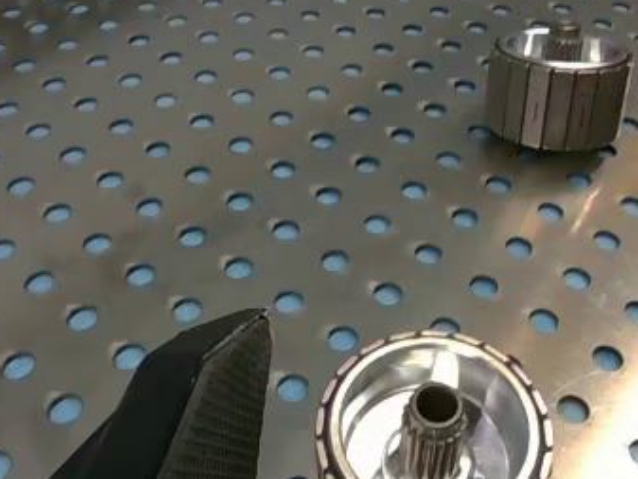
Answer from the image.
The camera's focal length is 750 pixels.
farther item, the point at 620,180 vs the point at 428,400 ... point at 620,180
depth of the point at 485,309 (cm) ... 21.3
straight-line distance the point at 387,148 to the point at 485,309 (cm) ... 7.7
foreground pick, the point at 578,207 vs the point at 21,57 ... point at 578,207
